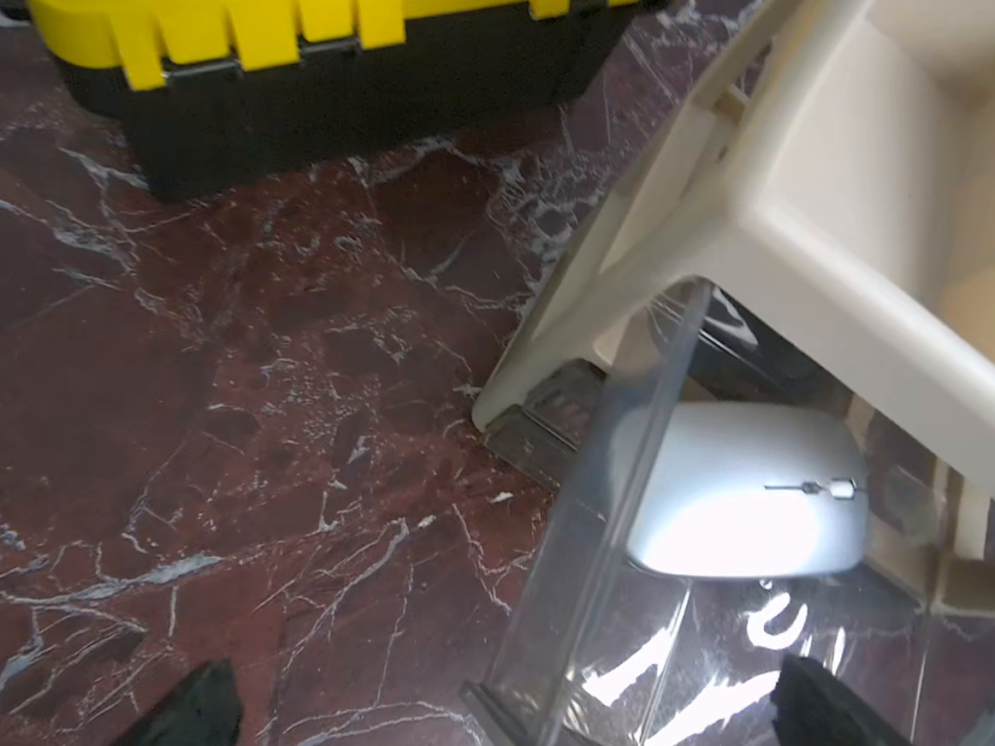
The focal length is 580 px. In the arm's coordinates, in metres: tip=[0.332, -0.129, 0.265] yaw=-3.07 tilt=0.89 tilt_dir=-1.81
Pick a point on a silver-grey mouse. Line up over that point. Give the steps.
Silver-grey mouse: at (755, 496)
Where the gripper would land: (347, 619)
Error right in the picture ≈ 0.110 m
Error up in the picture ≈ 0.041 m
Picture right, in the arm's axes = (cos(yaw), sin(yaw)) = (cos(-3.07), sin(-3.07)) = (-0.997, -0.072)
Picture up, in the arm's axes = (-sin(yaw), cos(yaw)) = (0.072, -0.997)
Move = error right × picture right + error up × picture up = 0.110 × (-0.997, -0.072) + 0.041 × (0.072, -0.997) = (-0.107, -0.049) m
Goal = tip + move = (0.332, -0.129) + (-0.107, -0.049) = (0.225, -0.178) m
Distance to move = √((-0.107)² + (-0.049)²) = 0.118 m
Lined up to begin with (within 0.02 m)? 0.118 ≥ 0.02, so no
